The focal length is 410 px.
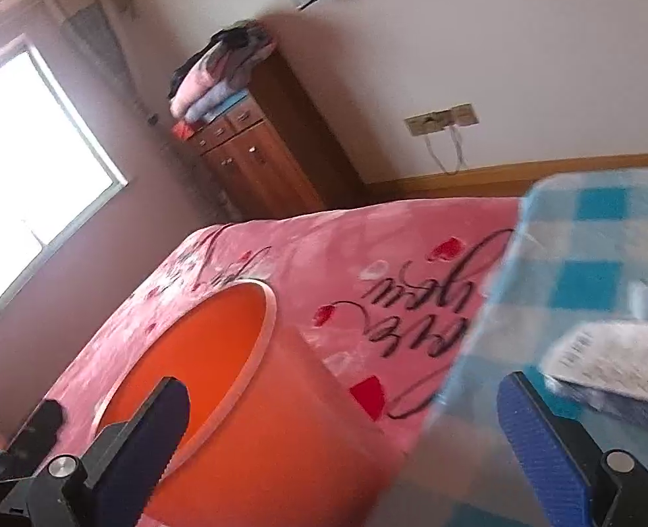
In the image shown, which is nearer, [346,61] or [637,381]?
[637,381]

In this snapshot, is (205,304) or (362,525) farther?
(205,304)

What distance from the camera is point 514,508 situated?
7.66 inches

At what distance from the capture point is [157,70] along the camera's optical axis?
7.975ft

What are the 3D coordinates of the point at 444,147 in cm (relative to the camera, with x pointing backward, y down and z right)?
(-170.1, -52.0, 53.3)

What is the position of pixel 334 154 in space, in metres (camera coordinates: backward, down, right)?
(-2.105, -0.579, 0.051)

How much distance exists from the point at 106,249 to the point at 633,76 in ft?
9.43

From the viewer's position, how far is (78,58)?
6.988ft

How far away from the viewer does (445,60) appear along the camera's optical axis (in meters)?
1.38

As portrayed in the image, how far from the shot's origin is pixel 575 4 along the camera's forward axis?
35.15 inches

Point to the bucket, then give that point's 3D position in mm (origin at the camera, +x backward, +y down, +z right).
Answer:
(239, 426), at (-207, 89, -47)

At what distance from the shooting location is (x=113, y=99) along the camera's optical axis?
2326 millimetres

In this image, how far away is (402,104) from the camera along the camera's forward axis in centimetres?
167.5

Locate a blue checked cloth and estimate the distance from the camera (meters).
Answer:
(480, 524), 0.199 meters

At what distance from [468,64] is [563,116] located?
40.5cm

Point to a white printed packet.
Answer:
(647, 380)

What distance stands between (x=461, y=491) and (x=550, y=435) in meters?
0.19

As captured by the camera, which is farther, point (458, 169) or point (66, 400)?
point (458, 169)

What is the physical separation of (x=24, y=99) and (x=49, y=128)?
1.013 feet

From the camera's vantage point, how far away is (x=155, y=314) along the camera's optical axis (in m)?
1.23
